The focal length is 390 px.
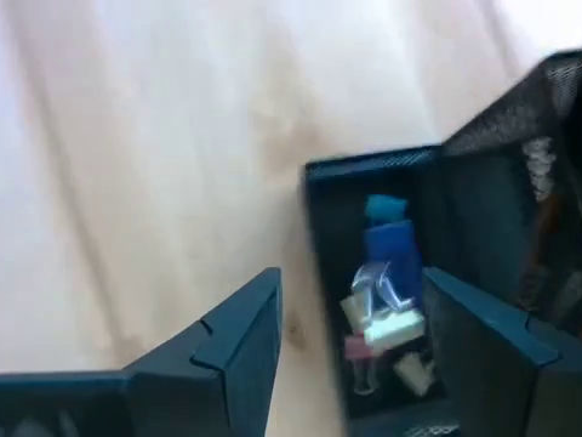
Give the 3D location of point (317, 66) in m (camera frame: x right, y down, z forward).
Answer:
(0.012, -0.071, 0.183)

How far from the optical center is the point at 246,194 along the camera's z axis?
177 mm

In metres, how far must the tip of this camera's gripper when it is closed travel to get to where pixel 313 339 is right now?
0.072

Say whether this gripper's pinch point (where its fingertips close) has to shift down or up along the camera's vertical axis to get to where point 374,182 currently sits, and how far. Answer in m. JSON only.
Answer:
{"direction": "up", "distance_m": 0.034}

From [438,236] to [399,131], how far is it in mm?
51

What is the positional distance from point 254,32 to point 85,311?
144mm

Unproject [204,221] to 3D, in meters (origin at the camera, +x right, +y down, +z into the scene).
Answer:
(-0.037, 0.001, 0.176)

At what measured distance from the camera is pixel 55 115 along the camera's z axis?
0.596 feet

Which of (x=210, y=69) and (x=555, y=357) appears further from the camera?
(x=210, y=69)

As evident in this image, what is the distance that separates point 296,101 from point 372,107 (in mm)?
35

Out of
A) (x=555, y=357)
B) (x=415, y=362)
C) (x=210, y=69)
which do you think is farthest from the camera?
(x=210, y=69)

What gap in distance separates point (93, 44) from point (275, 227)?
117 millimetres

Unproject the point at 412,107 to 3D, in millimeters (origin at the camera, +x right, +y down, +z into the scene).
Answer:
(57, -52, 181)

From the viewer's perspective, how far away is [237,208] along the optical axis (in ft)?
0.580

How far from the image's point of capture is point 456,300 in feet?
0.271

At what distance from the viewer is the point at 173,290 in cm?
17.3

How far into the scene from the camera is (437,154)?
0.554ft

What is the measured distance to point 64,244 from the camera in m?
0.175

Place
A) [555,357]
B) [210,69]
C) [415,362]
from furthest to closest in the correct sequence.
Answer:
1. [210,69]
2. [415,362]
3. [555,357]

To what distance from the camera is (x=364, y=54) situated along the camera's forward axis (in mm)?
184

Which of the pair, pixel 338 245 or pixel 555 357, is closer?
pixel 555 357

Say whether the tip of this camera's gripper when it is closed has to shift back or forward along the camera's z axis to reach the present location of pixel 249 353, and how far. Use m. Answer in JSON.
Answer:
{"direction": "back", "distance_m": 0.038}

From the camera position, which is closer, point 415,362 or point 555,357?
point 555,357

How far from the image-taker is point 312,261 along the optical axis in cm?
17.4

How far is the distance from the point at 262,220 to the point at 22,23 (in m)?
0.140

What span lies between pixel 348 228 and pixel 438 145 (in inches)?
2.13

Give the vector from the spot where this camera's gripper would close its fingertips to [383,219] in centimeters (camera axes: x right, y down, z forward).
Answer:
(2.1, -1.8, 6.3)
